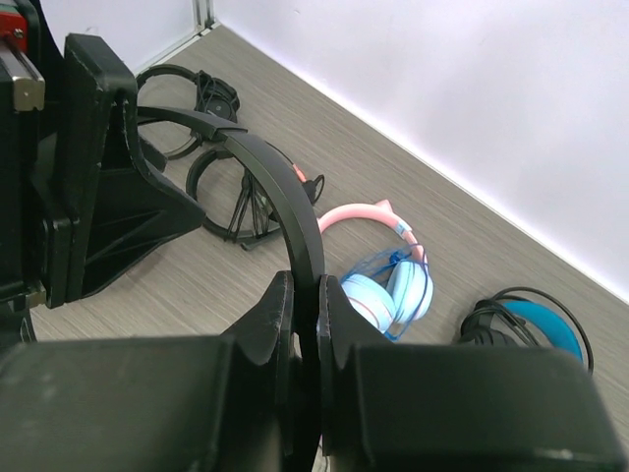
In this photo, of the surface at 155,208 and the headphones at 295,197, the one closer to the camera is the headphones at 295,197.
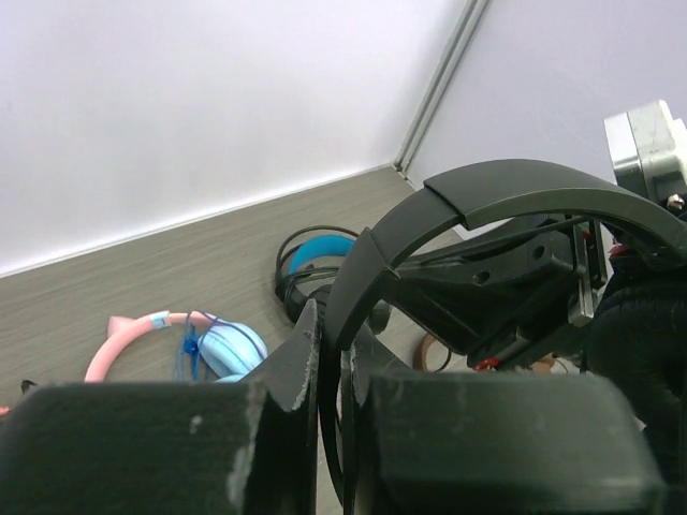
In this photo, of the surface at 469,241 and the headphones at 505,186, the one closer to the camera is the headphones at 505,186.
